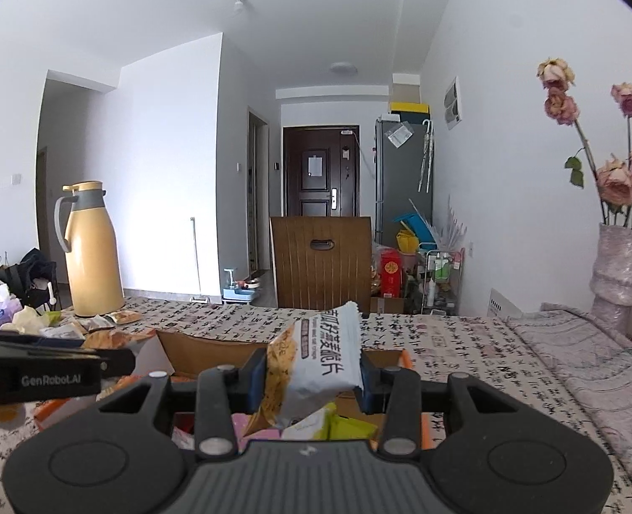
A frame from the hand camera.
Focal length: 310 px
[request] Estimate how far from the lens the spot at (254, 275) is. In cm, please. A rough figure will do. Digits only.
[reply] 381
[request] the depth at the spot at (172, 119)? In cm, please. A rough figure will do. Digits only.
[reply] 259
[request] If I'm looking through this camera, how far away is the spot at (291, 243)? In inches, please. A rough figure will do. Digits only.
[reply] 46
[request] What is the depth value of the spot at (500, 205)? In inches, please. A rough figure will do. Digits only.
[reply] 52
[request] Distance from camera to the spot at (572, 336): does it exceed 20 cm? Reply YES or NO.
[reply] YES
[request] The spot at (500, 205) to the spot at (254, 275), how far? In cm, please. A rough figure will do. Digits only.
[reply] 303
